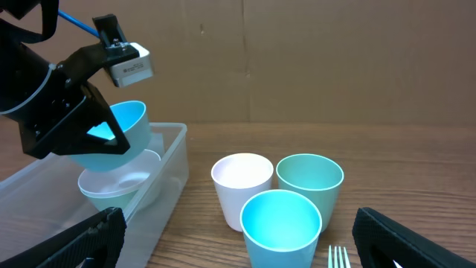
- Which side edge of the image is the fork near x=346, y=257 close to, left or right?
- Right
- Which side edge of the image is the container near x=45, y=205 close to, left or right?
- Left
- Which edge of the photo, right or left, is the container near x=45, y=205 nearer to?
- Left
